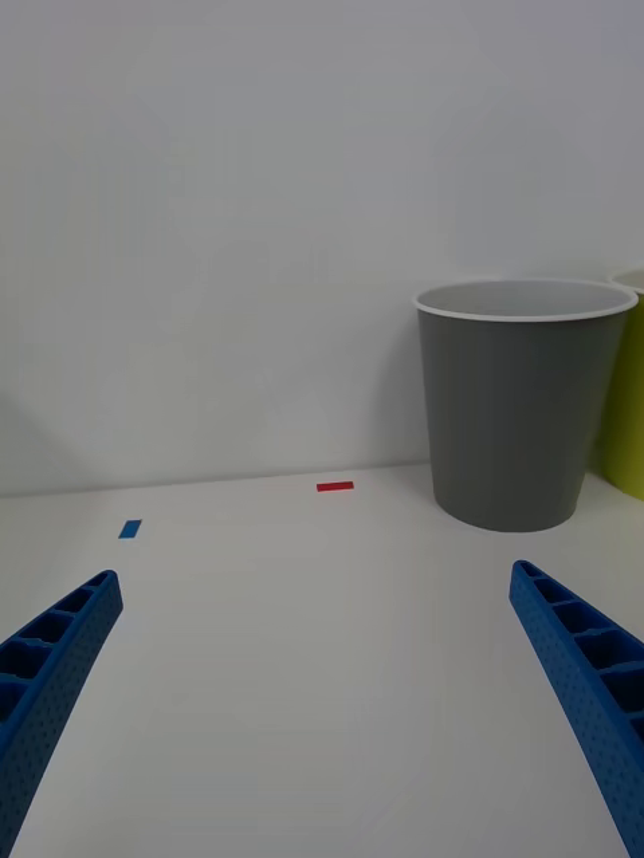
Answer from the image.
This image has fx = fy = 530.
check: width of the gray bin seen at 515,404 < 9 centimetres?
Answer: No.
What is the true length of the gray bin seen at 515,404, not its size in pixels (cm)? No need to be exact. Spell it out.
Answer: Twenty-eight centimetres.
Estimate how far from the lens the gray bin seen at 515,404 is. (Unit: cm) No need to be exact. Spell it out.
Answer: Forty-six centimetres.
